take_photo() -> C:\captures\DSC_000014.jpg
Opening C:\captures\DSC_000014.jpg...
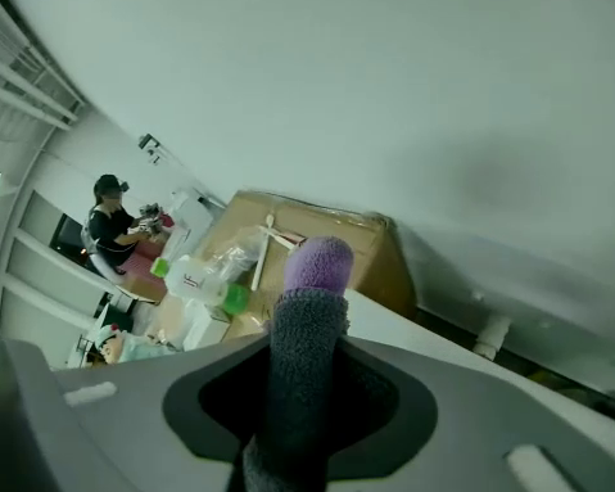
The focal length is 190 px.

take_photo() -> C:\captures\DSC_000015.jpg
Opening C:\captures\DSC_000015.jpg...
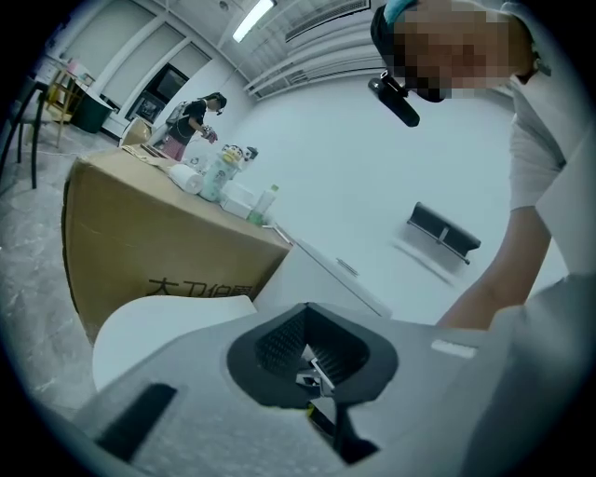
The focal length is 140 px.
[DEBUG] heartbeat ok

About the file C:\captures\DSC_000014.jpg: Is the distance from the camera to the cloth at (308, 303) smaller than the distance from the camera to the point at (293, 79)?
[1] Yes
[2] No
[1] Yes
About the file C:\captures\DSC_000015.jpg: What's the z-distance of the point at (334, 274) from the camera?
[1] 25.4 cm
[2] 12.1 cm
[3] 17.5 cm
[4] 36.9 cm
[4] 36.9 cm
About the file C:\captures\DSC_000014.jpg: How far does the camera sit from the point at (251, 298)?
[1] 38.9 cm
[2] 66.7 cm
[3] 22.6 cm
[1] 38.9 cm
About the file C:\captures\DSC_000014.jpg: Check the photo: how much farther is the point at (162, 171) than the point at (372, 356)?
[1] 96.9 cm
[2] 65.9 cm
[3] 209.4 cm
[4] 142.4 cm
[3] 209.4 cm
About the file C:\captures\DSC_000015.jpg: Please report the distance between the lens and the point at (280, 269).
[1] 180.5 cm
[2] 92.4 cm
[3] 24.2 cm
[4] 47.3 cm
[4] 47.3 cm
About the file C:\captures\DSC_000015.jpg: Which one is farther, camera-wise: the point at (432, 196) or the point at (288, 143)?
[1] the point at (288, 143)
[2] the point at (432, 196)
[1] the point at (288, 143)
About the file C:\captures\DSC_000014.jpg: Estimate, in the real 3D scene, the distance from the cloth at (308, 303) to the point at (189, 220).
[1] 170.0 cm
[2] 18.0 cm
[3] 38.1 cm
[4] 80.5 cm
[1] 170.0 cm
